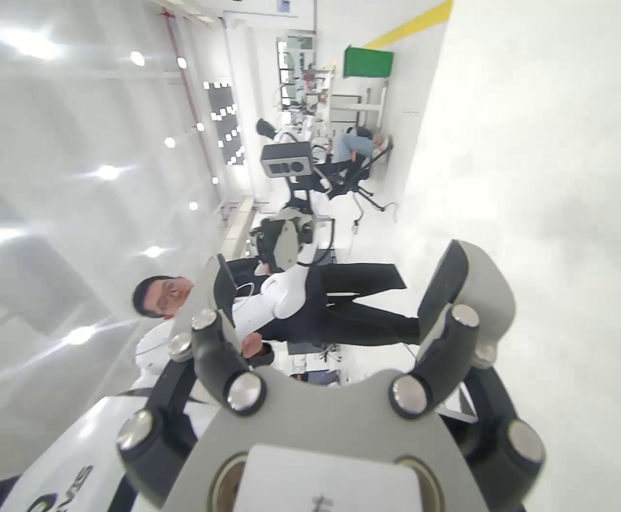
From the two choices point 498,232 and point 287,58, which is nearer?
point 498,232

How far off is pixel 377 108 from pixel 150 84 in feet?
15.708

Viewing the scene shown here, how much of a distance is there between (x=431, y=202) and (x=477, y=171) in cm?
11.6

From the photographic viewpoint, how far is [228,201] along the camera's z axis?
21.956ft

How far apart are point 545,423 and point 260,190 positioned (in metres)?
7.081

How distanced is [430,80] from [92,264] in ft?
16.038

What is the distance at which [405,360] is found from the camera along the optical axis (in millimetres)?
2021

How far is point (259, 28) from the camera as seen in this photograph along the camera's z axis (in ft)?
16.709

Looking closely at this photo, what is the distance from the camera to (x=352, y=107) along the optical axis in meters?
2.451

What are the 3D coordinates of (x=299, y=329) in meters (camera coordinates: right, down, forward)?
(-0.125, 0.378, 0.906)

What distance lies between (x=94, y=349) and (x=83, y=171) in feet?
8.848

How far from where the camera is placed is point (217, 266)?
0.102m

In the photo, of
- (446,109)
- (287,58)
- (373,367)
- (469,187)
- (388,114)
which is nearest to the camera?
(469,187)

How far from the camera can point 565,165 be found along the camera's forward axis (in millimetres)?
207

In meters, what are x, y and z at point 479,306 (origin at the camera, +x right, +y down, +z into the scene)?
(0.054, 0.024, 0.077)

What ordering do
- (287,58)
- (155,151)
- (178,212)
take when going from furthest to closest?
(287,58)
(178,212)
(155,151)

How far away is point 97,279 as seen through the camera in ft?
10.913

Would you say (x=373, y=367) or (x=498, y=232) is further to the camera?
(x=373, y=367)

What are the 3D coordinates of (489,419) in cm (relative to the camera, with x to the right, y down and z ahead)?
(4.9, 5.5, 6.5)

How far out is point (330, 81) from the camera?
7.511 ft

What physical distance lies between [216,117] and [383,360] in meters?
6.900

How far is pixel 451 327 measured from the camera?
0.071 metres

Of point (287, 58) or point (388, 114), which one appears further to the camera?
point (287, 58)
